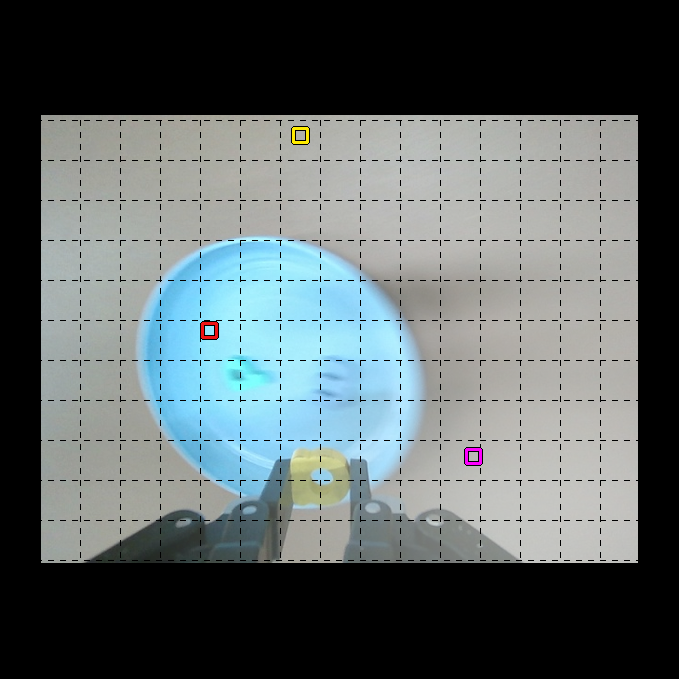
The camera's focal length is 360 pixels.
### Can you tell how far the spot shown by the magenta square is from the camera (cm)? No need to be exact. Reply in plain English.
26 cm or so.

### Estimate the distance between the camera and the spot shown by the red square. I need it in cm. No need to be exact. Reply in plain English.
26 cm or so.

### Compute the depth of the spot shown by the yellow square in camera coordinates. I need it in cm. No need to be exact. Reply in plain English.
Depth: 22 cm.

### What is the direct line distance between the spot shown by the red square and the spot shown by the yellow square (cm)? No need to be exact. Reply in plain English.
About 14 cm apart.

